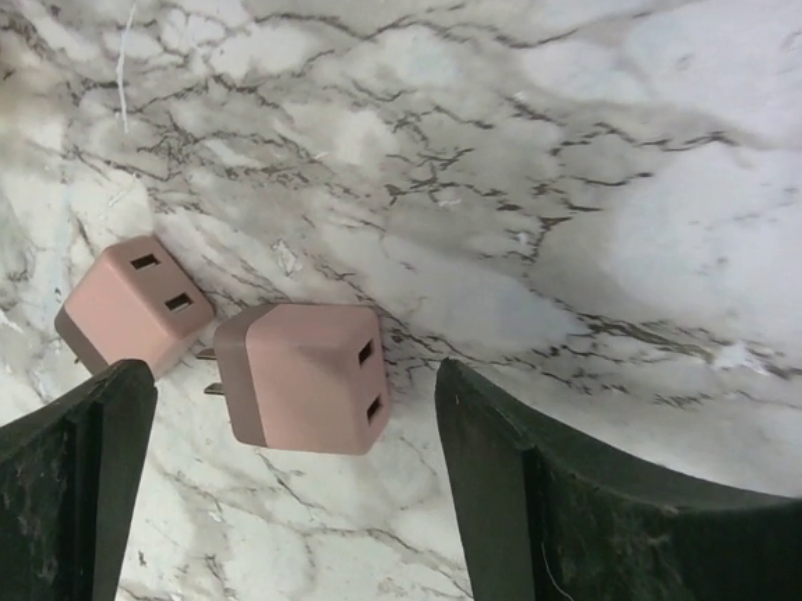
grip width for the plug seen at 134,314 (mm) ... 49
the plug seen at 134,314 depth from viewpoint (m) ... 0.20
